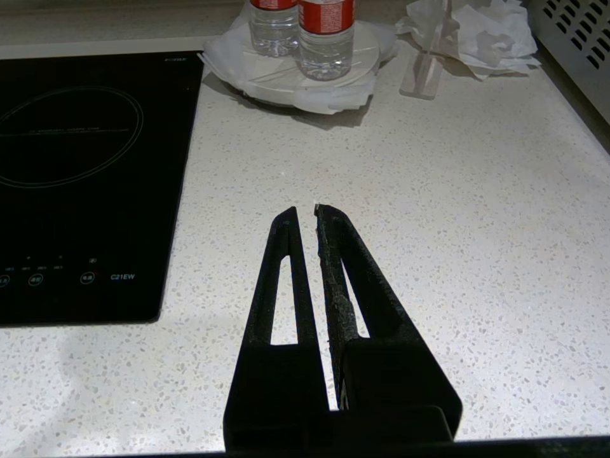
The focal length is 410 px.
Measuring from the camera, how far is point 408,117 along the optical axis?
0.508 metres

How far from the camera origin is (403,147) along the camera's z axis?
47.5 centimetres

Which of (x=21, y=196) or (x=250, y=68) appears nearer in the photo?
(x=21, y=196)

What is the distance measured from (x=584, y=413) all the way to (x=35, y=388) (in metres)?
0.404

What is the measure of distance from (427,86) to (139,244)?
40.4 centimetres

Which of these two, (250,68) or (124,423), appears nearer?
(124,423)

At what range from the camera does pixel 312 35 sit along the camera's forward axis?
1.514 feet

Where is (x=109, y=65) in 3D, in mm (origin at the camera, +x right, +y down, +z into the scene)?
(-279, -233, 567)

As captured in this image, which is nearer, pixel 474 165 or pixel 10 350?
pixel 10 350

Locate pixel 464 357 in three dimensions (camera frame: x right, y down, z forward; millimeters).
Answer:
(123, 100, 323)

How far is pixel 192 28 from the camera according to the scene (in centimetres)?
61.8

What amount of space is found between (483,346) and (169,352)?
24.8 centimetres

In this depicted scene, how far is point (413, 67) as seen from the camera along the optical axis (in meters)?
0.571

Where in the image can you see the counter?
(476, 254)

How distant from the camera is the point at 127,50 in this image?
0.593 meters

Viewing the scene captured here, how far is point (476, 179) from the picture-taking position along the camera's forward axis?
0.445 metres

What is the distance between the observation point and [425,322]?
0.341 metres

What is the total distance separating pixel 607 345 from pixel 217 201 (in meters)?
0.359
